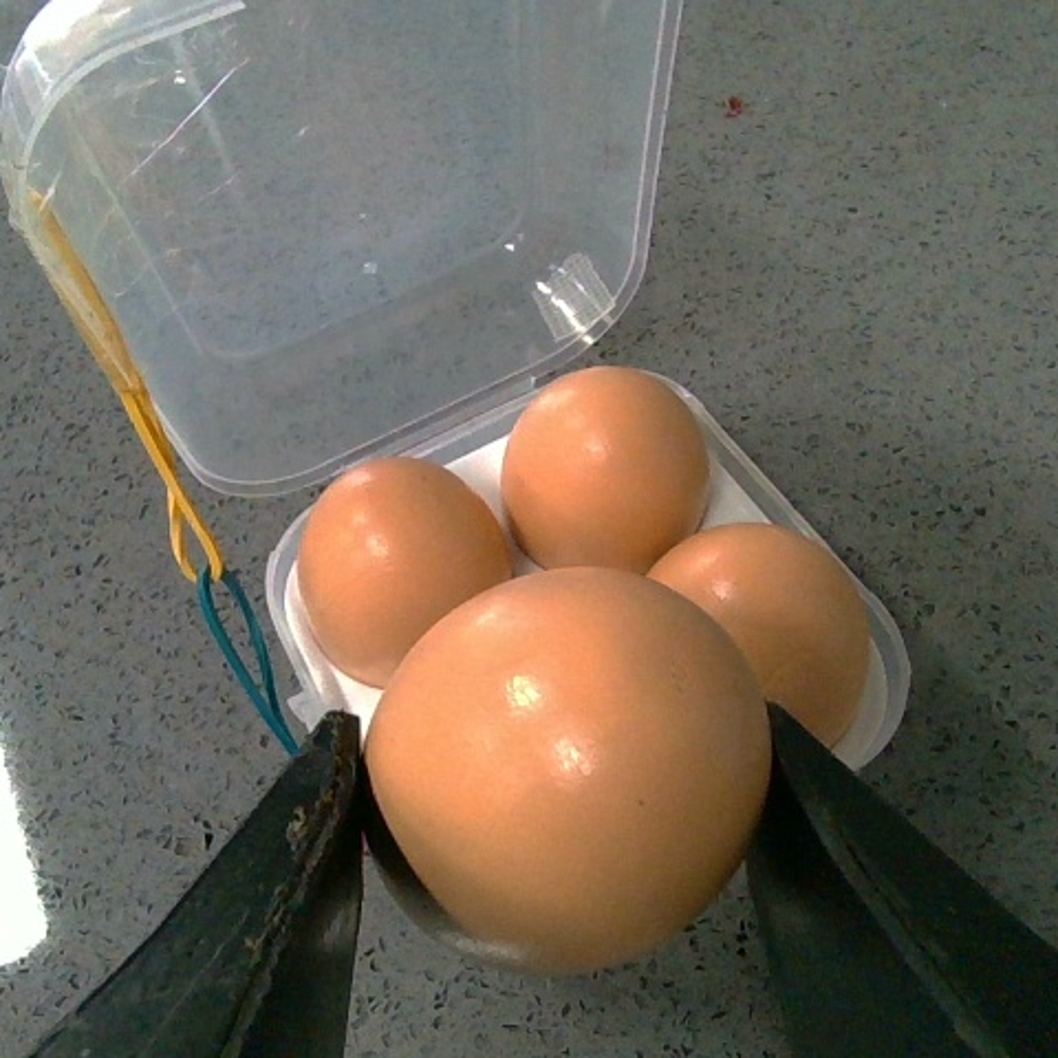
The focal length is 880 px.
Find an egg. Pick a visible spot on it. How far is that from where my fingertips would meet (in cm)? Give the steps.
Where the fingertips would meet: at (529, 737), depth: about 10.0 cm
Egg: at (569, 748), depth: about 7.8 cm
Ahead = object depth - fingertip depth = 7.8 - 10.0 = -2.2 cm
Right of the fingertips: about 0.2 cm
Down from the fingertips: about -0.4 cm
Straight-line distance = sqrt(ahead^2 + right^2 + down^2) = sqrt((-2.2)^2 + 0.2^2 + (-0.4)^2) = 2.2 cm
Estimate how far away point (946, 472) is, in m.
0.216
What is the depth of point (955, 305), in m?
0.246
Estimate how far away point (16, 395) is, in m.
0.273
